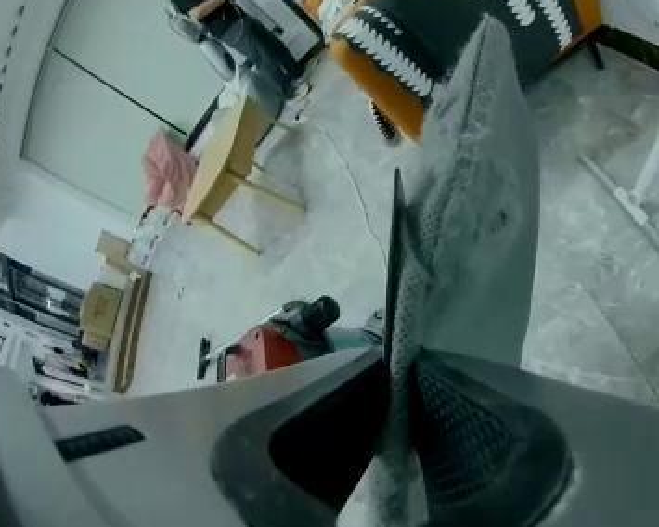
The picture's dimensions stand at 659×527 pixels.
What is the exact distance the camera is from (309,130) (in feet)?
5.882

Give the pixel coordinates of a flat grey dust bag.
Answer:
[479, 221]

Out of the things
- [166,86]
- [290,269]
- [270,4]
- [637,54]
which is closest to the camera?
[637,54]

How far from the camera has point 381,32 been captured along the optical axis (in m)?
0.427

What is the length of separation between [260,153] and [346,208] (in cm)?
157.1

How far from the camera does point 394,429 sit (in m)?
0.101

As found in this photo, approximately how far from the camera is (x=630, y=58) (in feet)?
1.295

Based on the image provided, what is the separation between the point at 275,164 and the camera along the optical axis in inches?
78.84

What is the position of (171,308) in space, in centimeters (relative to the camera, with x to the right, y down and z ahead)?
(-159.1, 48.2, 280.5)

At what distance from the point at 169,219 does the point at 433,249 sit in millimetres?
4373

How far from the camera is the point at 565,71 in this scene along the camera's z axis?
0.570 metres

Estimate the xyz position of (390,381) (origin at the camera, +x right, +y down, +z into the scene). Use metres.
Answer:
(0.021, 0.044, 0.100)

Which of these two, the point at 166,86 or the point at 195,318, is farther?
the point at 166,86

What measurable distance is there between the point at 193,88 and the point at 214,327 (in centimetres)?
268.0

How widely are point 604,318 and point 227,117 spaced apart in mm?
2162

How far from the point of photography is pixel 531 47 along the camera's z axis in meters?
0.399

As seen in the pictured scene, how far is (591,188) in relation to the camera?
0.478m
